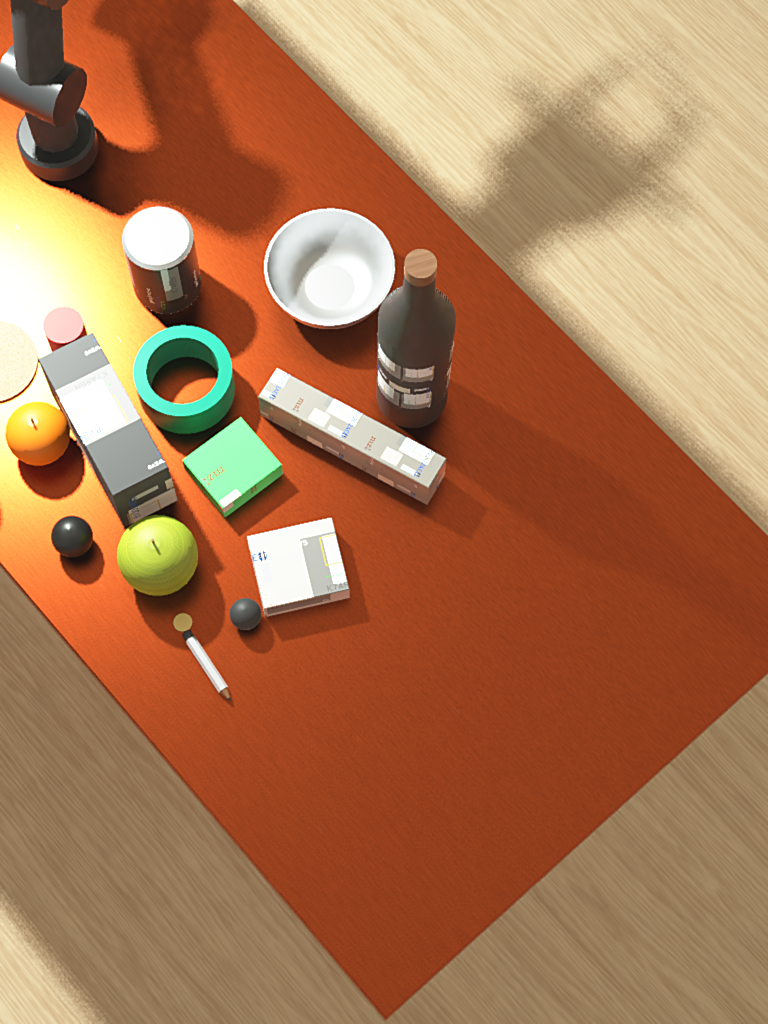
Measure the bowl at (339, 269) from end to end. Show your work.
Actual span ≈ 13.9 cm
Edges: (264, 269), (394, 269)
Apparent span = 394 - 264 = 130 px
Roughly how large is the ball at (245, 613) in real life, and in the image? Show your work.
Actual span ≈ 3.1 cm
Edges: (243, 598), (247, 629)
Apparent span = sqrt((247 - 243)^2 + (629 - 598)^2) = 31 px
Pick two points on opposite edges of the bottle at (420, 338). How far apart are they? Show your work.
Actual span ≈ 7.3 cm
Edges: (378, 337), (453, 340)
Apparent span = sqrt((453 - 378)^2 + (340 - 337)^2) = 75 px
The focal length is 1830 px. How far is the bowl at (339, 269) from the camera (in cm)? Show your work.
Distance = focal length * actual span / apparent span = 1830 * 13.9 / 130 = 195.7 cm
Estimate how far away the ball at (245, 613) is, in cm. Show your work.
Distance = focal length * actual span / apparent span = 1830 * 3.1 / 31 = 183.0 cm
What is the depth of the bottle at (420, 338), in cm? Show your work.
Distance = focal length * actual span / apparent span = 1830 * 7.3 / 75 = 178.1 cm
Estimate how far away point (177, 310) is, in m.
1.975
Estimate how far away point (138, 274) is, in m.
1.905
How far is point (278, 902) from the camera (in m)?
2.541
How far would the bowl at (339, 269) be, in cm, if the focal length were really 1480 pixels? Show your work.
Distance = focal length * actual span / apparent span = 1480 * 13.9 / 130 = 158.2 cm
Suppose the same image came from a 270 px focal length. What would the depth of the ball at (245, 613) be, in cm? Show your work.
Distance = focal length * actual span / apparent span = 270 * 3.1 / 31 = 27.0 cm
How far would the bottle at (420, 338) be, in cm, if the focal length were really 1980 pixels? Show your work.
Distance = focal length * actual span / apparent span = 1980 * 7.3 / 75 = 192.7 cm
